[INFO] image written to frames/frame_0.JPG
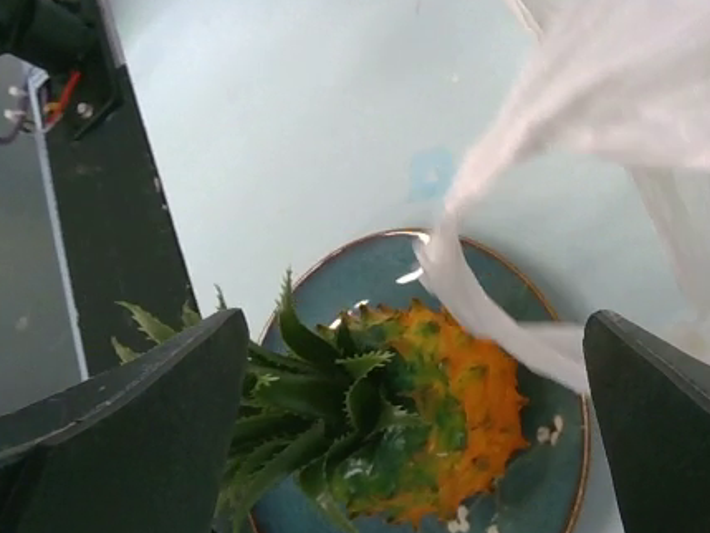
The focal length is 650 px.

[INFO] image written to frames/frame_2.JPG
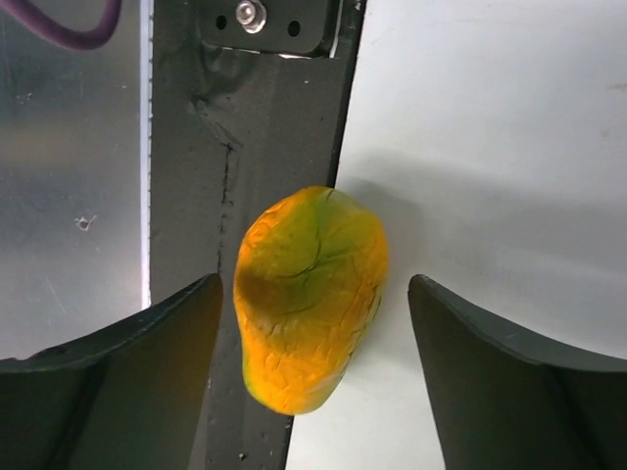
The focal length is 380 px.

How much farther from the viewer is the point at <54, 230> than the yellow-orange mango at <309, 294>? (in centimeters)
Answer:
17
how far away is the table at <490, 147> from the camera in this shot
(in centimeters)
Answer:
15
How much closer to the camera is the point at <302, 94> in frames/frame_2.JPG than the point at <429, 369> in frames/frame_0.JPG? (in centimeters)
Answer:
8
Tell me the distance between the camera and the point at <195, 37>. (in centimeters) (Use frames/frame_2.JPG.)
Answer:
20
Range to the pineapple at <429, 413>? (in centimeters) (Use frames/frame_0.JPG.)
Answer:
25
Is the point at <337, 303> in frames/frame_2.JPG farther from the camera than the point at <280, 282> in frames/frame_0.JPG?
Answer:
No
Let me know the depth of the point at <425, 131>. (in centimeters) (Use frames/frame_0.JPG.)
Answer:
41
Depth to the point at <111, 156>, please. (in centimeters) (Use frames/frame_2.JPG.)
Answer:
25
